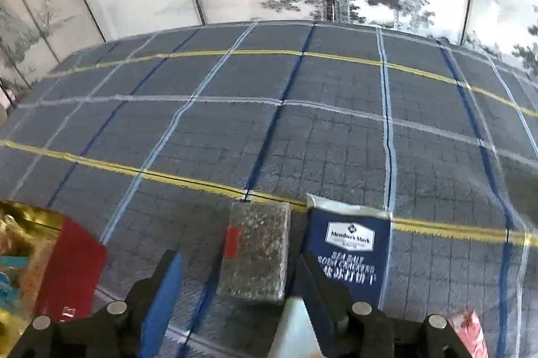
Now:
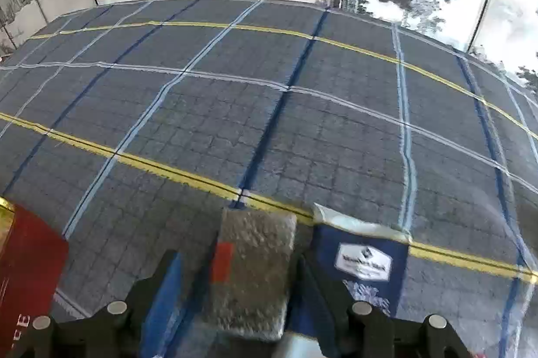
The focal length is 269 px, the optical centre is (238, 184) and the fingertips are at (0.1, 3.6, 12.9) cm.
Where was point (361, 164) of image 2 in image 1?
[347, 158]
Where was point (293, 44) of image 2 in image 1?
[285, 62]
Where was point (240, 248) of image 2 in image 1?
[245, 231]
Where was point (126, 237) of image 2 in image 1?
[156, 237]
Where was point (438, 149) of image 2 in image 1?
[420, 136]
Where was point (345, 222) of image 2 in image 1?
[333, 206]
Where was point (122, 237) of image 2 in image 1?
[153, 237]
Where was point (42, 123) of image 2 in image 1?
[71, 152]
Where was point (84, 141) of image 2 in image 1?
[112, 164]
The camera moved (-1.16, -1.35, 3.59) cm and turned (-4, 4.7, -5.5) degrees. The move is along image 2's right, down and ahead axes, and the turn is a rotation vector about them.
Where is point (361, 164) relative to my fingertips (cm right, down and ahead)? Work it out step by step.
Same point in image 1: (347, 158)
Lens distortion: small
With the camera's turn undone = (347, 158) rotated by (4, -4.7, 5.5) degrees = (326, 149)
Parallax in x = 326 - 361 = -35 px
Pixels from centre = 326 - 238 = 88 px
Depth = (focal length * move right - pixels from centre * move ahead) / parallax = (269 * (-1.16) - 88 * 3.59) / (-35) = (-312.04 - 315.92) / (-35) = -627.96 / (-35) = 17.9 cm
Right of the camera ~ 8.9 cm
Down from the camera ~ -1.4 cm
From the fingertips = (right, down, depth) - fingertips = (8.9, -1.4, 17.9) - (0.1, 3.6, 12.9) = (8.8, -5.0, 5.0) cm
Between the fingers? no
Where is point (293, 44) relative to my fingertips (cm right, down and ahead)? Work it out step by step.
Same point in image 1: (285, 62)
Lens distortion: significant, but it mostly cancels in the depth
With the camera's turn undone = (285, 62) rotated by (4, -4.7, 5.5) degrees = (276, 45)
Parallax in x = 276 - 293 = -17 px
Pixels from centre = 276 - 238 = 38 px
Depth = (focal length * move right - pixels from centre * move ahead) / parallax = (269 * (-1.16) - 38 * 3.59) / (-17) = (-312.04 - 136.42) / (-17) = -448.46 / (-17) = 26.4 cm
Right of the camera ~ 6.1 cm
Down from the camera ~ -15.5 cm
From the fingertips = (right, down, depth) - fingertips = (6.1, -15.5, 26.4) - (0.1, 3.6, 12.9) = (6.0, -19.1, 13.5) cm
Between the fingers? no
